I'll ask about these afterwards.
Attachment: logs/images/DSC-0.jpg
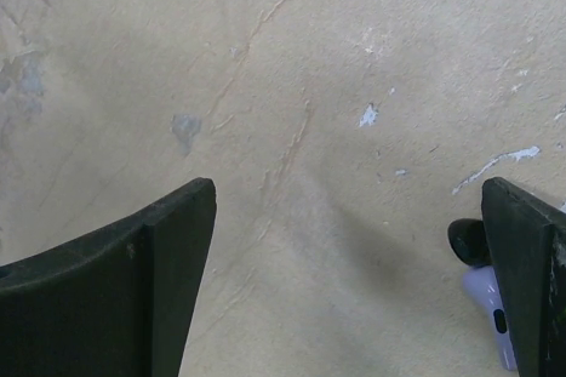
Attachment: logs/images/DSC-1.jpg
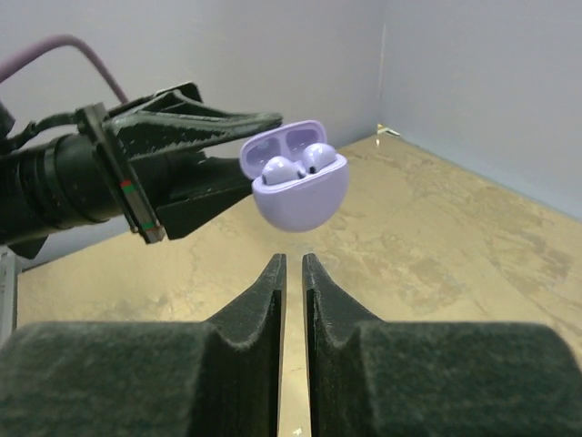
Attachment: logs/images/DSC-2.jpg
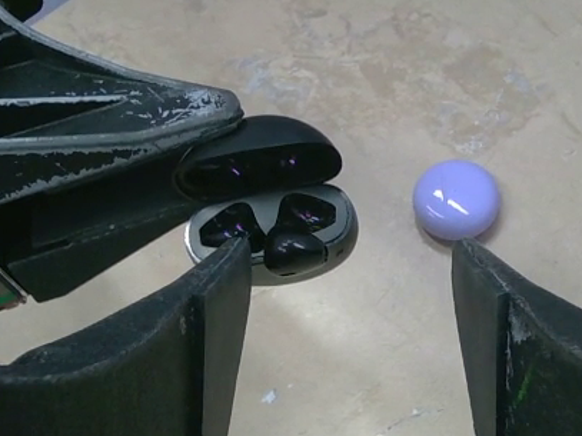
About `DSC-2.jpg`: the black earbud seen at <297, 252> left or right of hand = Left.
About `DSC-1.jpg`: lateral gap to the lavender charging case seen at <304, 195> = Right by 0.5 cm.
